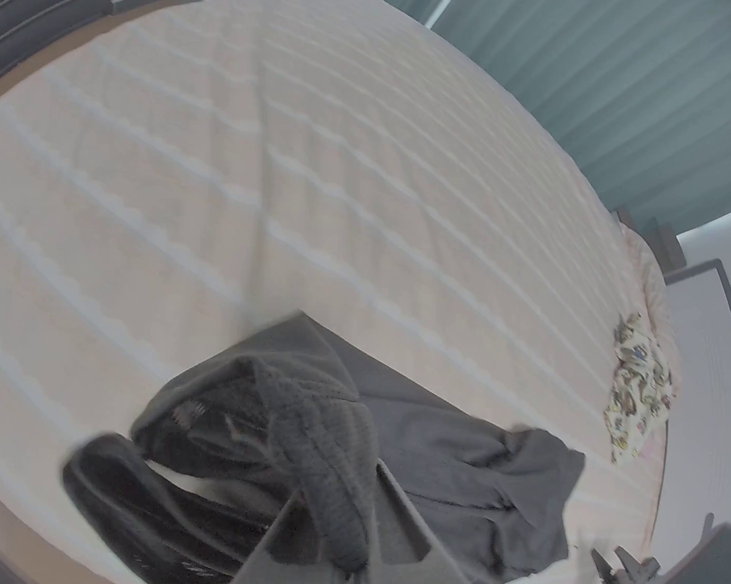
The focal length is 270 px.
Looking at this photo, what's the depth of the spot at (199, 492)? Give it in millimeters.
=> 101 millimeters
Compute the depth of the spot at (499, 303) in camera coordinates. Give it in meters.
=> 0.342 meters
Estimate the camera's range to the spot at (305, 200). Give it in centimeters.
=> 25.4 centimeters
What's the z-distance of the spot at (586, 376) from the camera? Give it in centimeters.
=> 41.5 centimeters
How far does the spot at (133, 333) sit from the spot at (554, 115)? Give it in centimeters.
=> 169.2 centimeters
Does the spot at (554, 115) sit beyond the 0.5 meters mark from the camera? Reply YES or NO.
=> YES
